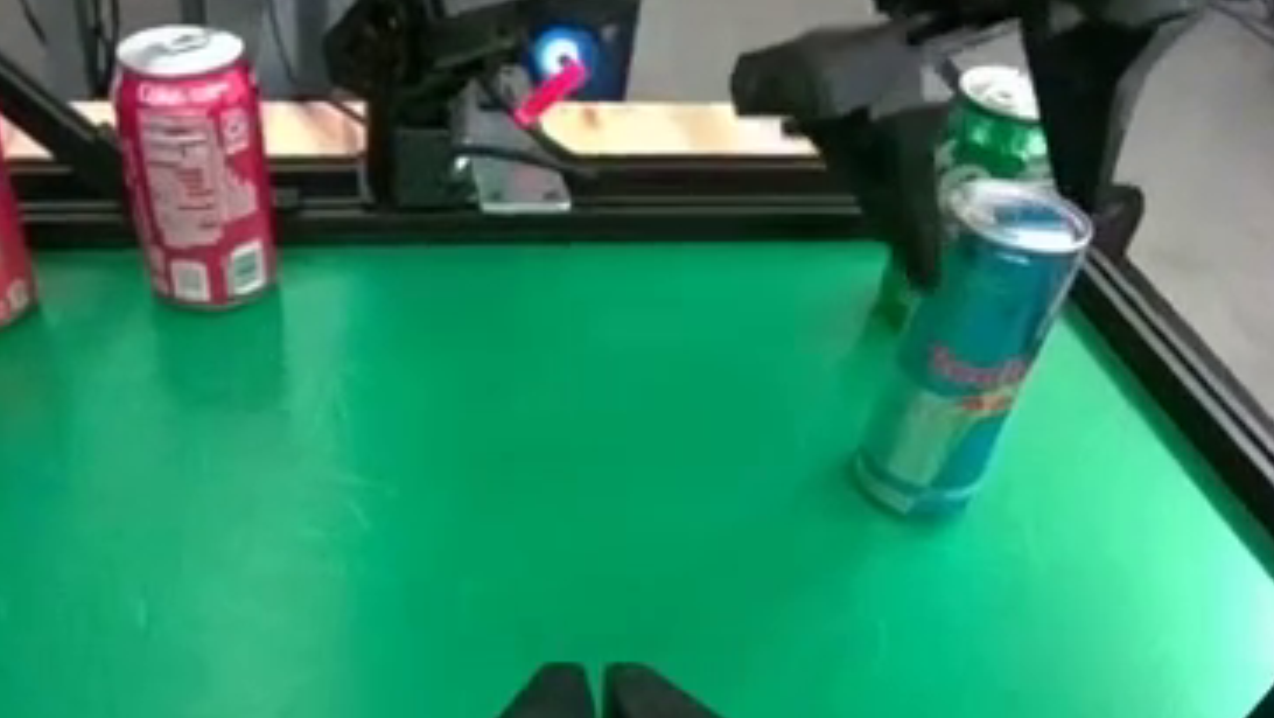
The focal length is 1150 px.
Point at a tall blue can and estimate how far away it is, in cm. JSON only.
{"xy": [1016, 239], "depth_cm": 40.8}
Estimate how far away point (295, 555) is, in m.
0.46
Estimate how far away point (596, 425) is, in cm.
52.7
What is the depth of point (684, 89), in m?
2.73
